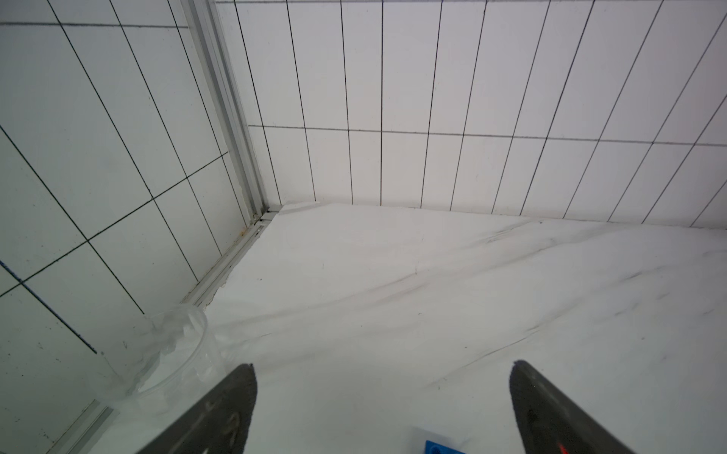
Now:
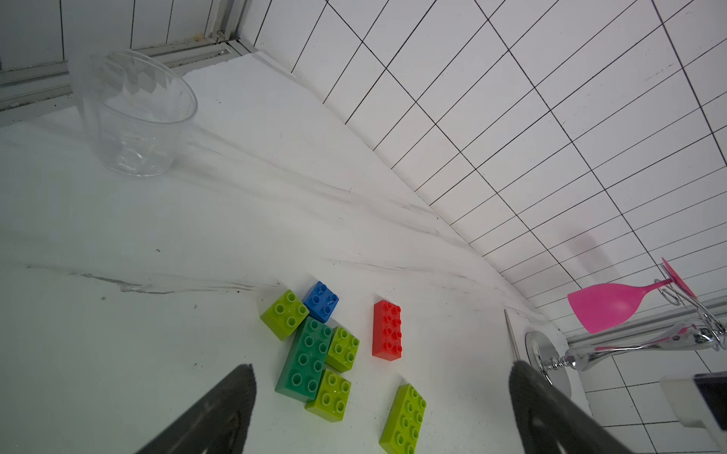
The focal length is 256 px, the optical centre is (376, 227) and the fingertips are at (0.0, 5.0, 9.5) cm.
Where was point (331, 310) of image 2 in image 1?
out of view
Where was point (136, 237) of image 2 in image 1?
out of view
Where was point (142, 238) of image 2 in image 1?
out of view
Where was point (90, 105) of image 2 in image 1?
[130, 404]
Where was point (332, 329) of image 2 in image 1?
out of view
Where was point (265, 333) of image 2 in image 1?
out of view
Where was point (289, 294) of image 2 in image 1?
out of view
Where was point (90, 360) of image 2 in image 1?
out of view
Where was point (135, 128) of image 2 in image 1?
[173, 384]
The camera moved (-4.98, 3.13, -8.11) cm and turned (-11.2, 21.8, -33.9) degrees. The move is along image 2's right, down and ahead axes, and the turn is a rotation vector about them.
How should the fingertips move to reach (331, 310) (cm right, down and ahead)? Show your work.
Match in image 1: out of view, so can't triangulate
Depth by eye ≈ 28.0 cm
Right of the camera ≈ -4.9 cm
Down from the camera ≈ 8.5 cm
Offset = (right, down, depth) − fingertips = (-4.9, 8.5, 28.0) − (0.0, 5.0, 9.5) = (-4.9, 3.5, 18.5) cm
Would closing now pinch that exact spot? no
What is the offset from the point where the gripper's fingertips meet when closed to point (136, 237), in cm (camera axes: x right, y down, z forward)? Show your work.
Match in image 1: out of view, so can't triangulate
Depth by eye ≈ 21.0 cm
Right of the camera ≈ -19.8 cm
Down from the camera ≈ 0.7 cm
Offset = (right, down, depth) − fingertips = (-19.8, 0.7, 21.0) − (0.0, 5.0, 9.5) = (-19.8, -4.3, 11.5) cm
Would closing now pinch that exact spot? no
